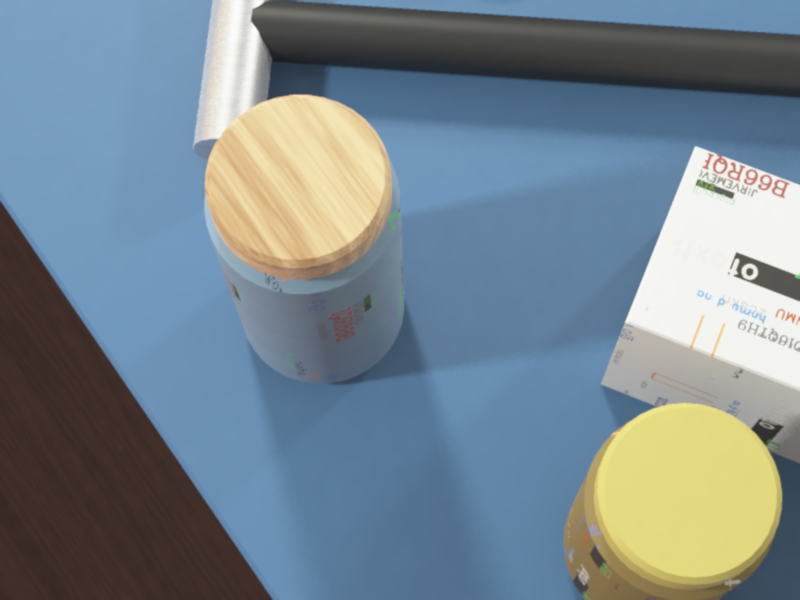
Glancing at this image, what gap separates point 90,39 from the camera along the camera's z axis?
0.667m

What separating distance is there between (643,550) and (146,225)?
255 millimetres

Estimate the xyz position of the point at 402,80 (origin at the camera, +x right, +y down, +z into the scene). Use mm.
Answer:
(1, -91, 659)

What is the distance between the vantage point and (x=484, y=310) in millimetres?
628

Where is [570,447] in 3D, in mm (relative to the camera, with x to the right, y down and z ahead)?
(65, 56, 610)

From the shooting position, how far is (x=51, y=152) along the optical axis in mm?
651

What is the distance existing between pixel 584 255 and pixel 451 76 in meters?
0.094

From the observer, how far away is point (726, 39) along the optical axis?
63.5cm

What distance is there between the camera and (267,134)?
0.505m

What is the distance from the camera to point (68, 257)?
2.090 feet

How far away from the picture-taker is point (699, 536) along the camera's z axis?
49.2 centimetres

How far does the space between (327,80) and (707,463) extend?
24.8 centimetres

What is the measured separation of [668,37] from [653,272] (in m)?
0.132

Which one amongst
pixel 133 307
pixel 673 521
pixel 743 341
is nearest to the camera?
pixel 673 521

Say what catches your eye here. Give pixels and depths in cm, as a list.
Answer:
- jar [308,236]: 49.4 cm

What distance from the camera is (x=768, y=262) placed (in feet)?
1.793

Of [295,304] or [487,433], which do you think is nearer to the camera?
[295,304]

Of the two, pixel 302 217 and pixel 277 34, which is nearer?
pixel 302 217
